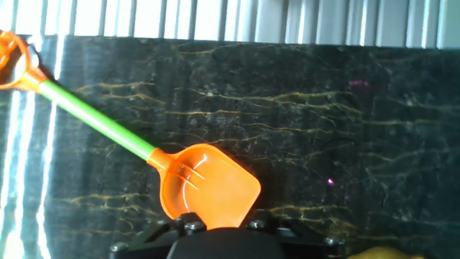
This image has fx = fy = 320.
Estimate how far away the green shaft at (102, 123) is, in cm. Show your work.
Real span: about 16.7 cm
Opposite edges: (40, 84), (149, 153)
Span in pixels = sqrt((149 - 40)^2 + (153 - 84)^2) = 129 px
Depth = focal length * real span / span in pixels = 320 * 16.7 / 129 = 41.4 cm
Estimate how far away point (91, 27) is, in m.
0.436
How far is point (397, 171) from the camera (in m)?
0.424
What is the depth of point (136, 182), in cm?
43.1
